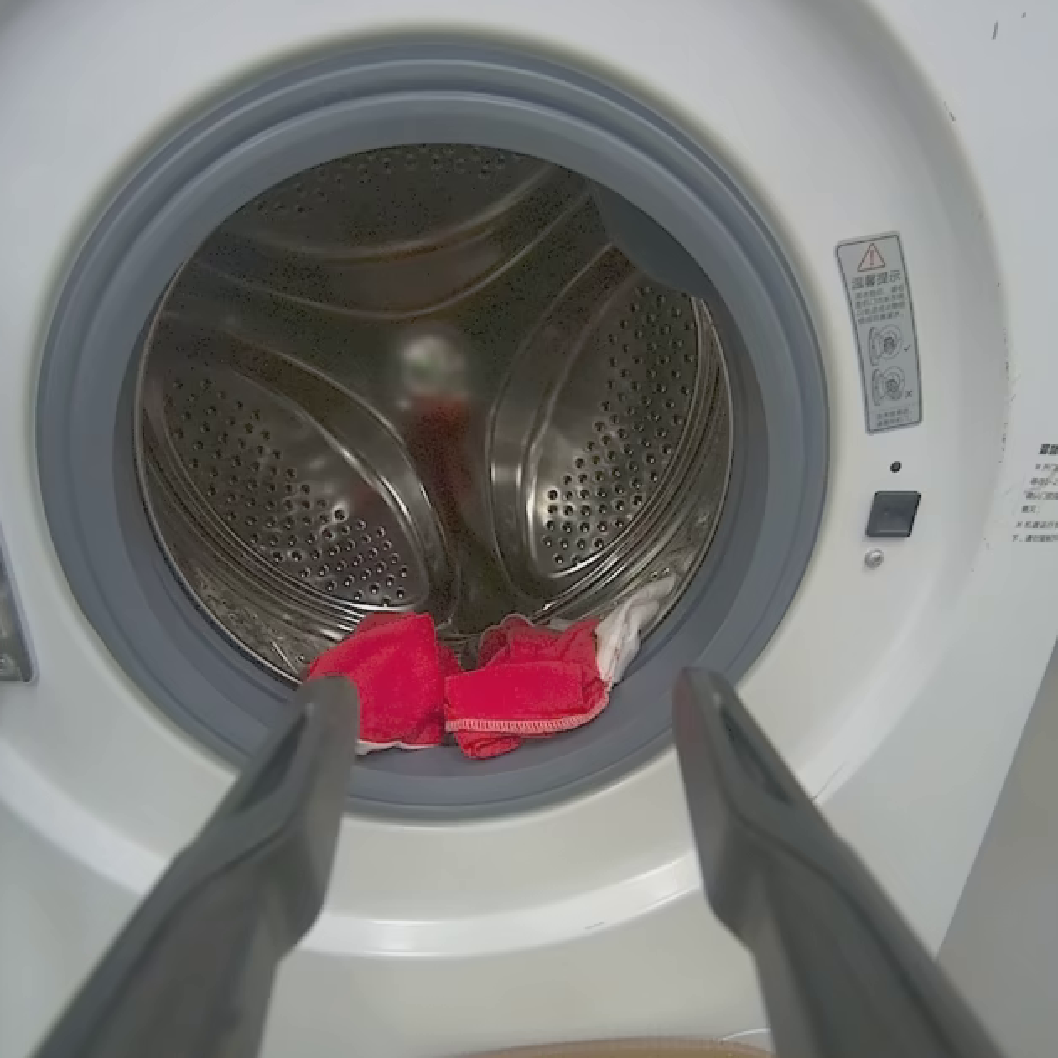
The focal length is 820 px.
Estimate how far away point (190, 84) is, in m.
0.278
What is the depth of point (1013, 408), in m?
0.345
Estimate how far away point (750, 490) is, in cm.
38.6
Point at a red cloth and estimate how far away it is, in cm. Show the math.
Position in the image: (530, 693)
Opposite edges: (445, 707), (596, 652)
Size in the image = √((596 − 445)² + (707 − 652)²) = 161 px
Physical size ≈ 9.0 cm
Distance = focal length × physical size / size in the image = 820 × 9.0 / 161 = 45.8 cm
